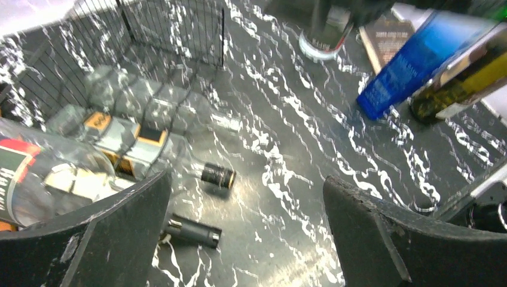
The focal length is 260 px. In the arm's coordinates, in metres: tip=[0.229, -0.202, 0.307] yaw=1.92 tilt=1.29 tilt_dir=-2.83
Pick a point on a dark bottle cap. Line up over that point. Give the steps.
Dark bottle cap: pixel (219, 176)
Where the gripper would land: (222, 229)
Gap right in the picture ≈ -0.011 m
Gap up in the picture ≈ 0.067 m
Picture right, in the arm's axes = (cos(yaw), sin(yaw)) = (cos(1.92), sin(1.92)) = (-0.342, 0.940)
Picture up, in the arm's axes = (-sin(yaw), cos(yaw)) = (-0.940, -0.342)
Move = gap right × picture right + gap up × picture up = -0.011 × (-0.342, 0.940) + 0.067 × (-0.940, -0.342) = (-0.059, -0.033) m
Target = tip + move = (0.229, -0.202) + (-0.059, -0.033) = (0.170, -0.235) m
Length of the move = √((-0.059)² + (-0.033)²) = 0.068 m
Lined up before the move (within 0.02 m)? 0.068 ≥ 0.02, so no
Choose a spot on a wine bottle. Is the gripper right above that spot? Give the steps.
Wine bottle: pixel (127, 95)
Where the gripper would land: (222, 229)
Gap right in the picture ≈ -0.184 m
Gap up in the picture ≈ 0.230 m
Picture right, in the arm's axes = (cos(yaw), sin(yaw)) = (cos(1.92), sin(1.92)) = (-0.342, 0.940)
Picture up, in the arm's axes = (-sin(yaw), cos(yaw)) = (-0.940, -0.342)
Move = gap right × picture right + gap up × picture up = -0.184 × (-0.342, 0.940) + 0.230 × (-0.940, -0.342) = (-0.153, -0.252) m
Target = tip + move = (0.229, -0.202) + (-0.153, -0.252) = (0.076, -0.454) m
Length of the move = √((-0.153)² + (-0.252)²) = 0.295 m
Lined up (within 0.02 m)? 0.295 ≥ 0.02, so no
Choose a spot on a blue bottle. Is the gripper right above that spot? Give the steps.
Blue bottle: pixel (449, 32)
Where the gripper would land: (222, 229)
Gap right in the picture ≈ 0.285 m
Gap up in the picture ≈ 0.234 m
Picture right, in the arm's axes = (cos(yaw), sin(yaw)) = (cos(1.92), sin(1.92)) = (-0.342, 0.940)
Picture up, in the arm's axes = (-sin(yaw), cos(yaw)) = (-0.940, -0.342)
Move = gap right × picture right + gap up × picture up = 0.285 × (-0.342, 0.940) + 0.234 × (-0.940, -0.342) = (-0.317, 0.188) m
Target = tip + move = (0.229, -0.202) + (-0.317, 0.188) = (-0.088, -0.014) m
Length of the move = √((-0.317)² + 0.188²) = 0.369 m
Lined up (within 0.02 m)? 0.369 ≥ 0.02, so no
